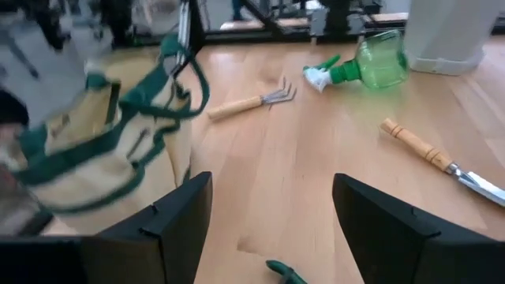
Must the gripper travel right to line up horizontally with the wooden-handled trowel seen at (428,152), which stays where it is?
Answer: yes
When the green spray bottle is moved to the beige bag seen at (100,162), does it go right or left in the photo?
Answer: left
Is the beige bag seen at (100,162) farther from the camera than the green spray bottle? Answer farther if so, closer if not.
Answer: closer
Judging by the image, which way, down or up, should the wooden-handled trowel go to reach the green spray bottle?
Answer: up
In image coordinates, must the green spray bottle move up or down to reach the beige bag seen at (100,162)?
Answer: down
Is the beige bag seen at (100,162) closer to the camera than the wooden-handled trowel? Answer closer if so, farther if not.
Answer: closer
